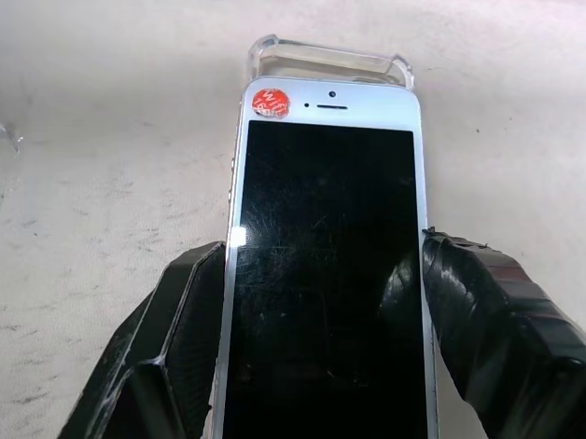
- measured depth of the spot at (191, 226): 11.1 cm
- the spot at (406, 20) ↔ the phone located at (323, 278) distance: 11.4 cm
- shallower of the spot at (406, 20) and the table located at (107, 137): the table located at (107, 137)
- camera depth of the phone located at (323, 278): 9.7 cm
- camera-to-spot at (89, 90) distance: 11.7 cm
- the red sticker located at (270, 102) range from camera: 11.1 cm
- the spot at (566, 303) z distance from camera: 12.5 cm
